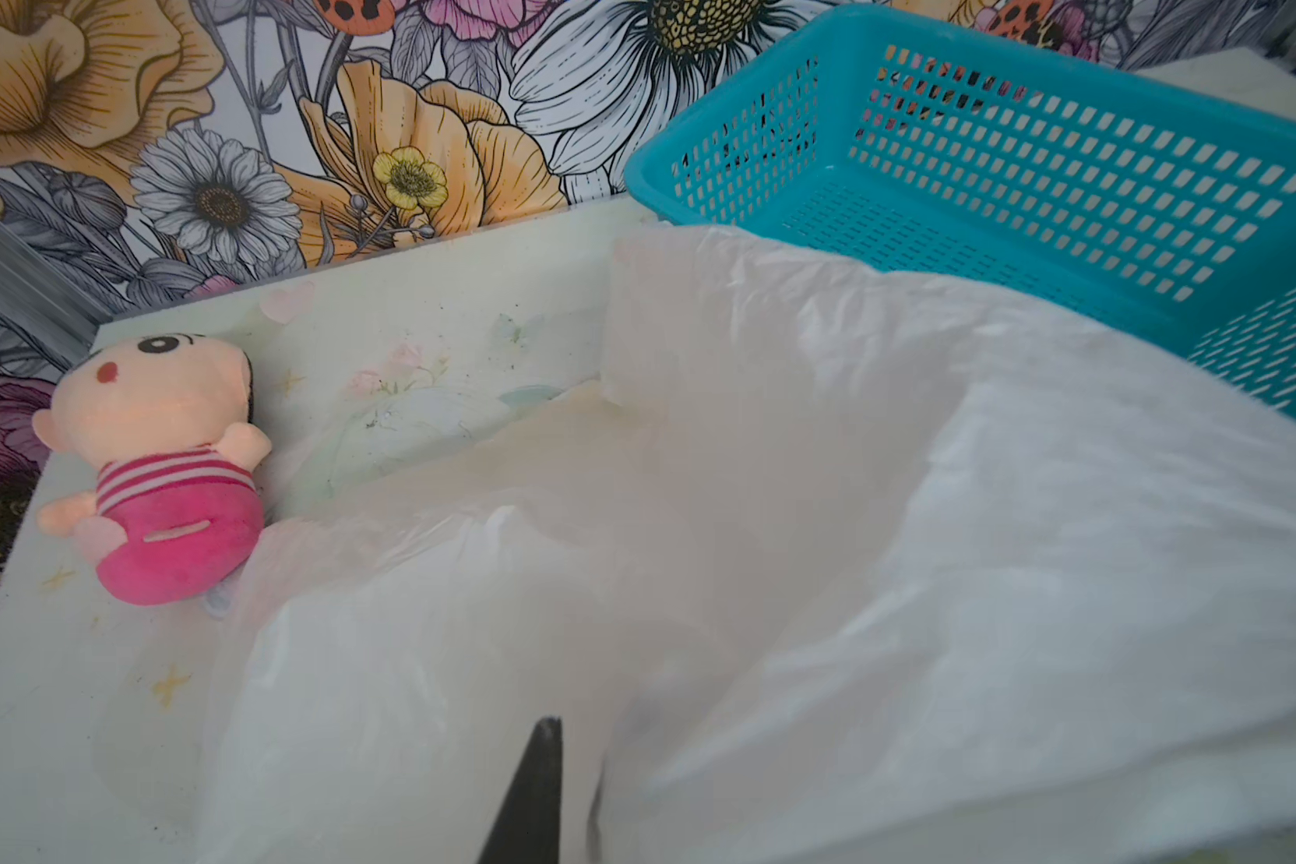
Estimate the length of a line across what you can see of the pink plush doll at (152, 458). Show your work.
Physical span ≈ 16.2 cm
Edges: (147, 337), (160, 603)
Span in pixels = sqrt((160 - 147)^2 + (603 - 337)^2) = 266 px
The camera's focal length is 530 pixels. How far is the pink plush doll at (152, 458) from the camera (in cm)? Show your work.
Depth = focal length * physical span / span in pixels = 530 * 16.2 / 266 = 32.3 cm
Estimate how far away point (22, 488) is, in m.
0.443
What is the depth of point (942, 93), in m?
0.402
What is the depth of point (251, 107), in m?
0.409
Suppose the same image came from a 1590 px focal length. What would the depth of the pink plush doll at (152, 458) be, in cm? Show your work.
Depth = focal length * physical span / span in pixels = 1590 * 16.2 / 266 = 96.8 cm
